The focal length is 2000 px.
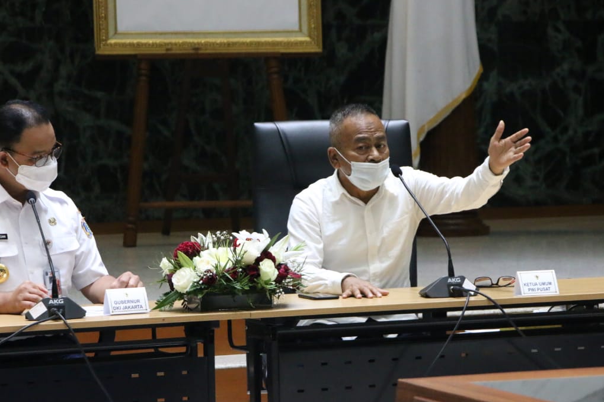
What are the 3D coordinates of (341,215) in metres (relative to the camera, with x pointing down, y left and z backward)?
(0.04, -0.12, -5.92)

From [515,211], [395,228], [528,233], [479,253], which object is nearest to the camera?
[395,228]

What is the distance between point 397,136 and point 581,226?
6.57 meters

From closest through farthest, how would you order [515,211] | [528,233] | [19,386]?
[19,386], [528,233], [515,211]

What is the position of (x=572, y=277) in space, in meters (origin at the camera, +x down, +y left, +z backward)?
(0.32, -1.13, -8.36)

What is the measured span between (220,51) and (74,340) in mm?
6187

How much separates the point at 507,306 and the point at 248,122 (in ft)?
29.3

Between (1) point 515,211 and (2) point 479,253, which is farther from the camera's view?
(1) point 515,211

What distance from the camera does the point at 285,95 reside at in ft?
45.1

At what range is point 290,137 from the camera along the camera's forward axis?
20.6 feet

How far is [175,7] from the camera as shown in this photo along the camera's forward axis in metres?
10.4

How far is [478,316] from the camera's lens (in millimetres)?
5151

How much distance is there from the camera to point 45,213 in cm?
544

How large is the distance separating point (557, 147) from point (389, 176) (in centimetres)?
847

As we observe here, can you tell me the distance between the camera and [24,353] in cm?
449

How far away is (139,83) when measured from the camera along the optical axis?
425 inches

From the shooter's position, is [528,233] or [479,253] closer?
[479,253]

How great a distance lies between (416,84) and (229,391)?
4788 millimetres

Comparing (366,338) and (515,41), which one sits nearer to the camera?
(366,338)

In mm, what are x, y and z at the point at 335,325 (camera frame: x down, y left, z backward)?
(305, -81, -4904)

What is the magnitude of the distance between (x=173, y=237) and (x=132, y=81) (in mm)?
1496

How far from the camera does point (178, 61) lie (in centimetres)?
1338

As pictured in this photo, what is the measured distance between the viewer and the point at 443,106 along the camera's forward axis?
11.4 meters
